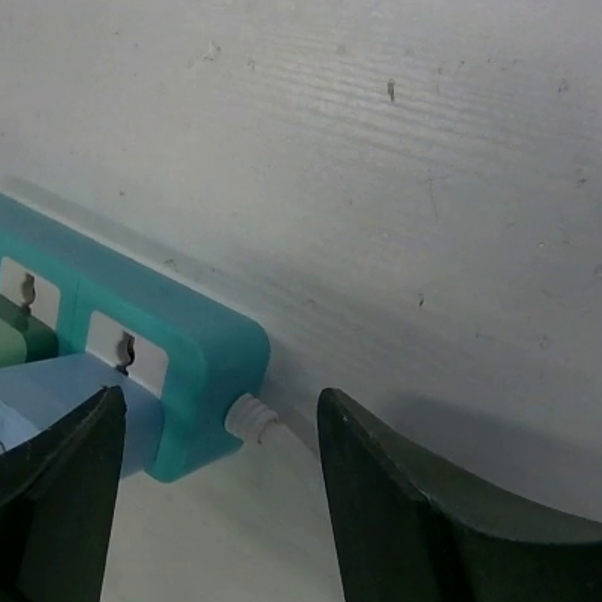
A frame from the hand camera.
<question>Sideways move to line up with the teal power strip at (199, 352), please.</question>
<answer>0.6 cm left</answer>
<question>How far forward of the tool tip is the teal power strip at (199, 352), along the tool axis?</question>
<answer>1.7 cm</answer>
